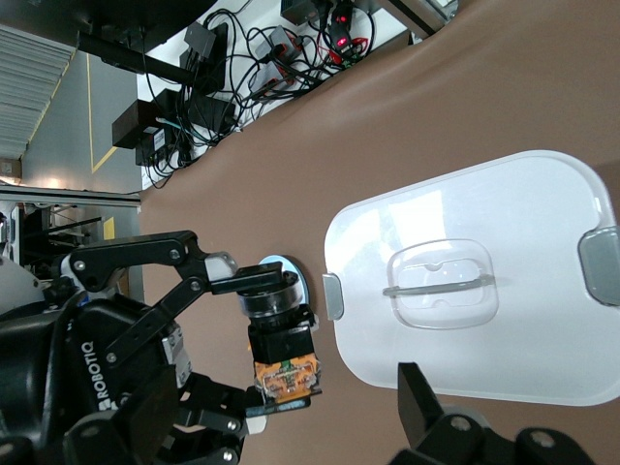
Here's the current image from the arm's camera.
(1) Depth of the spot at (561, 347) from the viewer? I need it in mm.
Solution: Around 335 mm.
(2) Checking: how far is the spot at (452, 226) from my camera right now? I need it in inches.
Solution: Around 16.0 in.
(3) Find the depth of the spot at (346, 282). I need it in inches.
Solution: Around 19.8 in.
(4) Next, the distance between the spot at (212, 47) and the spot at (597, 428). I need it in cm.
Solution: Around 111.5 cm.
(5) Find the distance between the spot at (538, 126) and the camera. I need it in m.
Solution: Around 0.487 m.
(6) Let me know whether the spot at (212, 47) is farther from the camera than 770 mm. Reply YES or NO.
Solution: YES.
